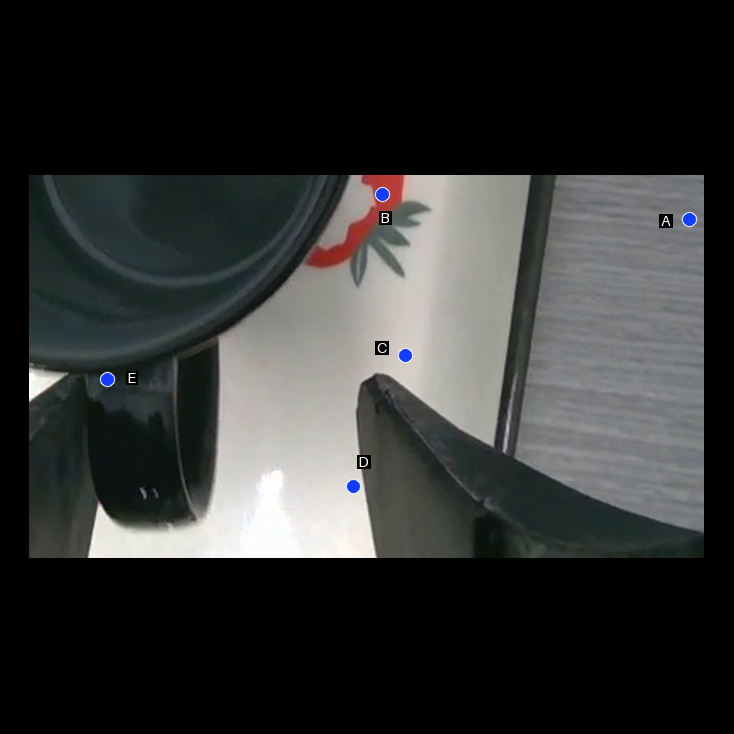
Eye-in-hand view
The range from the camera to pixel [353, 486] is 0.204 metres.
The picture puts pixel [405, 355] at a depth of 0.199 metres.
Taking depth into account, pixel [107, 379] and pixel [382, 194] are 0.099 metres apart.
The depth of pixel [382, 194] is 0.192 metres.
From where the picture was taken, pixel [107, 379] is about 0.119 metres away.
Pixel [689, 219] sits 0.201 metres from the camera.
